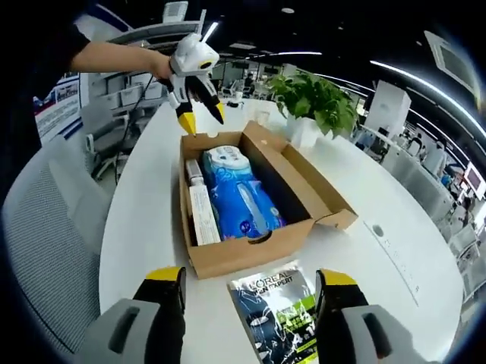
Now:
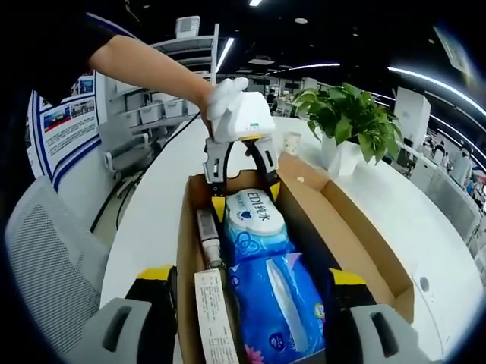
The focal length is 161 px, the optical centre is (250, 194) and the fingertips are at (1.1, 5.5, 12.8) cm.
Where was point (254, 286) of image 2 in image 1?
[229, 195]
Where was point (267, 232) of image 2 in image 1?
[237, 167]
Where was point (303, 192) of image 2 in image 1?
[265, 149]
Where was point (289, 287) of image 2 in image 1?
[253, 198]
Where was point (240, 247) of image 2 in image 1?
[219, 176]
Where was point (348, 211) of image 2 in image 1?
[303, 166]
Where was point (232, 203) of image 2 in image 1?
[213, 152]
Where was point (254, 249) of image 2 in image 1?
[228, 177]
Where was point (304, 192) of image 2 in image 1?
[266, 150]
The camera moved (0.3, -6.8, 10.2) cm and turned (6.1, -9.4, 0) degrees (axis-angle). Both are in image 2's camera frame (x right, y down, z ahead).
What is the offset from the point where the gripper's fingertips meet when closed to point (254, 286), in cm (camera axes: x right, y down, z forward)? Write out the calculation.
In image 1: (229, 195)
Lens distortion: too large to triangulate
Depth ≈ 14.7 cm
Right of the camera ≈ 0.4 cm
Down from the camera ≈ 9.5 cm
From the fingertips = (right, down, depth) - fingertips = (0.4, 9.5, 14.7) - (1.1, 5.5, 12.8) = (-0.7, 4.0, 1.9) cm
Is that point where the fingertips would close? no
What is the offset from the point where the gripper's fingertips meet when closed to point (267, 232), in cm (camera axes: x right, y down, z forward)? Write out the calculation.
In image 1: (237, 167)
Lens distortion: small
Corrected for the turn = (237, 167) rotated by (-6.1, 9.4, 0) degrees = (263, 184)
Parallax in y = 184 - 232 = -48 px
Pixels from centre = 184 - 194 = -10 px
Depth = (focal length * move down - pixels from centre * move ahead) / parallax = (161 * (-6.8) - (-10) * 10.2) / (-48) = (-1094.8 - (-102)) / (-48) = -992.8 / (-48) = 20.7 cm
Right of the camera = (x - centre x) * depth / focal length = (267 - 250) * 20.7 / 161 = 2.2 cm
Down from the camera = (y - centre y) * depth / focal length = (232 - 194) * 20.7 / 161 = 4.9 cm
From the fingertips = (right, down, depth) - fingertips = (2.2, 4.9, 20.7) - (1.1, 5.5, 12.8) = (1.1, -0.6, 7.9) cm
Is that point where the fingertips would close? no
